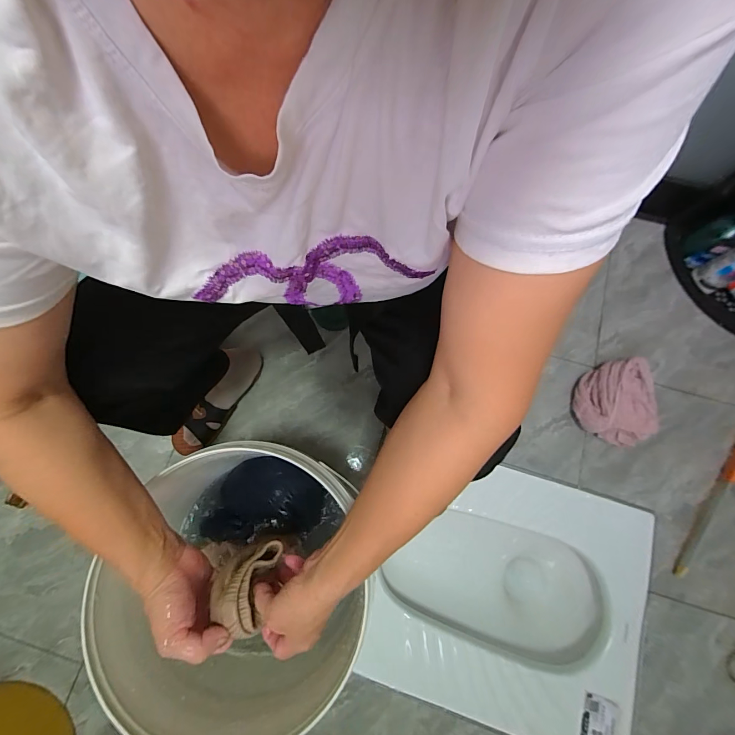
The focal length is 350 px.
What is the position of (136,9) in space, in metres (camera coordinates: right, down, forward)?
(-0.085, -0.131, 0.126)

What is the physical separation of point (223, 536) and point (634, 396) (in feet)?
2.576

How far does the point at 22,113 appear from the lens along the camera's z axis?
129mm

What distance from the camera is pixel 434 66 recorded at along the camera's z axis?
0.134 meters

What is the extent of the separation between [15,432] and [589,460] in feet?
2.806

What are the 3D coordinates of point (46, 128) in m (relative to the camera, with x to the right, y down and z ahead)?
(-0.128, -0.095, 0.137)

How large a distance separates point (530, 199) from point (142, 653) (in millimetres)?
561

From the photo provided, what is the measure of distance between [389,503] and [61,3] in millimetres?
300

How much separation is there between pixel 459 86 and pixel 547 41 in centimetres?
2.9

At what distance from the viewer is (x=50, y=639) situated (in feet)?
2.044

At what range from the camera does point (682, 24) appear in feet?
0.353

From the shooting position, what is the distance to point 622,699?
62.6 centimetres

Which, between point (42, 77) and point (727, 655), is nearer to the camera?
point (42, 77)

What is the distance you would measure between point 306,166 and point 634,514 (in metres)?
0.847

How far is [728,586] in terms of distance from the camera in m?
0.669

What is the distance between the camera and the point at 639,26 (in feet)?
0.356

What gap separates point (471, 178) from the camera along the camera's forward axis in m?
0.165

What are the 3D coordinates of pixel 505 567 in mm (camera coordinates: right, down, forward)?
(310, 451, 813)

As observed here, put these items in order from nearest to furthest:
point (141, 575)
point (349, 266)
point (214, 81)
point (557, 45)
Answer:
1. point (557, 45)
2. point (214, 81)
3. point (349, 266)
4. point (141, 575)

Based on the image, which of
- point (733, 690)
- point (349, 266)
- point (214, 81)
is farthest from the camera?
point (733, 690)

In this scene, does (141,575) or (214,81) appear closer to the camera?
(214,81)

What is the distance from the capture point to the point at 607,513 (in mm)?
703
